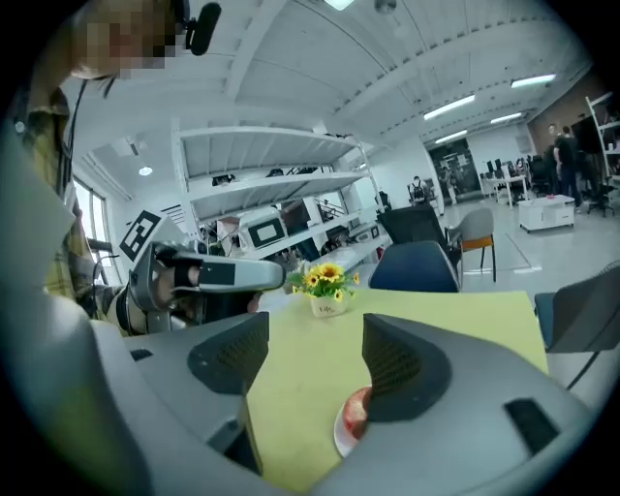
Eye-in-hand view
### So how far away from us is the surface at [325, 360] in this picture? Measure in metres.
Depth: 0.294 m.

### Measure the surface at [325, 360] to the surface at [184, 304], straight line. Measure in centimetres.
I get 32.4 cm.

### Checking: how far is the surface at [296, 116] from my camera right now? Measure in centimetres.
About 178.9 cm from the camera.

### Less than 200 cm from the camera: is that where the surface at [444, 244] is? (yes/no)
yes

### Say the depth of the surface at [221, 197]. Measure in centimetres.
It's roughly 80.1 cm from the lens.

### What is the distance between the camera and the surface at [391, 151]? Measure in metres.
Close to 4.358 m.

